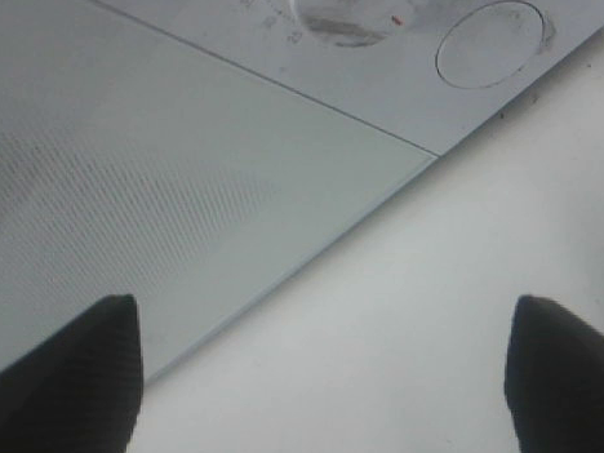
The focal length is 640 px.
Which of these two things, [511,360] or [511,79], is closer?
[511,360]

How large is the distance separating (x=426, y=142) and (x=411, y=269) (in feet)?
0.19

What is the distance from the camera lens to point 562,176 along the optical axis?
22.5cm

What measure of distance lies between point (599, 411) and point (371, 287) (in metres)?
0.19

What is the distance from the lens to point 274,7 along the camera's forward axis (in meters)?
0.17

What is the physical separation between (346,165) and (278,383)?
0.408 feet

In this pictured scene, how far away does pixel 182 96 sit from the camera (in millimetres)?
196

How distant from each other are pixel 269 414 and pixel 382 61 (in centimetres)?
18.5

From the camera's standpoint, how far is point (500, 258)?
23.7 centimetres

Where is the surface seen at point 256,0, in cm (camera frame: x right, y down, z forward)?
(-1.2, -6.1, 17.1)

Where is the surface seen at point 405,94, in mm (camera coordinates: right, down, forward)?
(35, -44, 213)

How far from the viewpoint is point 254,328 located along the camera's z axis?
1.109 feet

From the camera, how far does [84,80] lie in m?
0.18

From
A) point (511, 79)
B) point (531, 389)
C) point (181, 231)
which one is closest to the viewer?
point (531, 389)

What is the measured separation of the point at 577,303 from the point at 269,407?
0.521 feet

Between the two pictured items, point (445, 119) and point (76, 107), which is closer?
point (76, 107)

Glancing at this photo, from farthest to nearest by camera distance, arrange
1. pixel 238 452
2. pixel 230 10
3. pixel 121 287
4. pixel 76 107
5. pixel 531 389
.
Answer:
pixel 238 452, pixel 121 287, pixel 76 107, pixel 230 10, pixel 531 389

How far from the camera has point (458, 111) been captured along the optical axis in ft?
0.74

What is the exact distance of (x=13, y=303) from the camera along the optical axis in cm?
27.5

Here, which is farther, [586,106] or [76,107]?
[586,106]

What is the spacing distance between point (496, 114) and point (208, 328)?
0.17 m

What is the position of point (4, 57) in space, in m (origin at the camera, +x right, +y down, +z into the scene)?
(-0.079, -0.045, 0.173)

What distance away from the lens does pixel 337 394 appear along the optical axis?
0.28m
